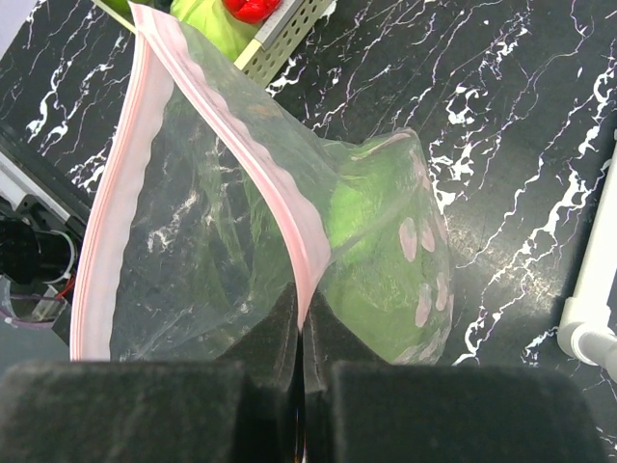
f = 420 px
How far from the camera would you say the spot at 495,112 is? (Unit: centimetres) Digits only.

41.3

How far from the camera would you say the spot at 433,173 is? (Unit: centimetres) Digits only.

42.2

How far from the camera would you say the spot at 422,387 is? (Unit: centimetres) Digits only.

3.4

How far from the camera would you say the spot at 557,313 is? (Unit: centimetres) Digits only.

38.0

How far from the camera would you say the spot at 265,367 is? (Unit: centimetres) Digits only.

7.7

